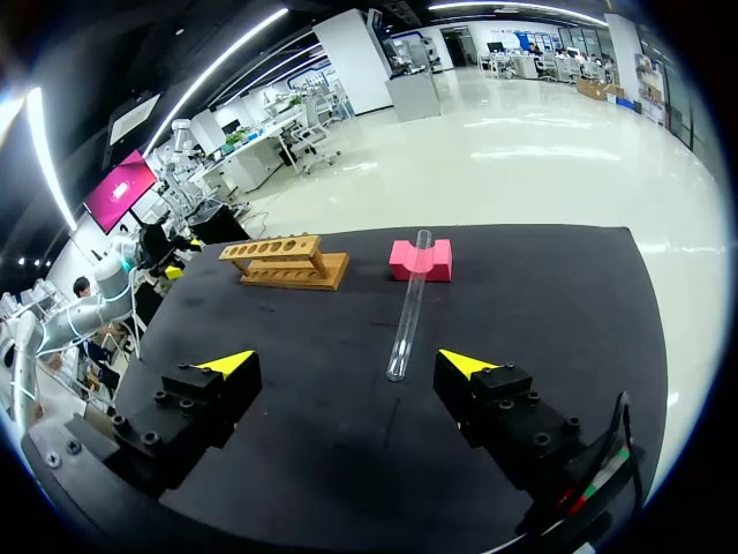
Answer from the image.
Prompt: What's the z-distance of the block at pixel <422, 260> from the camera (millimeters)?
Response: 315 millimeters

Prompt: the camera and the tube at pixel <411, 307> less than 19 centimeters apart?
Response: No

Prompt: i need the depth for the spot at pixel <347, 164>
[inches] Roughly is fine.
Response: 111 inches

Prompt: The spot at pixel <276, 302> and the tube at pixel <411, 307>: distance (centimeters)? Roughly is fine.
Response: 24 centimeters

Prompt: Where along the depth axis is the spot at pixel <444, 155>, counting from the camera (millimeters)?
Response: 2183 millimeters

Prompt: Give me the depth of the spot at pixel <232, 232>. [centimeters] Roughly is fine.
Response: 204 centimeters

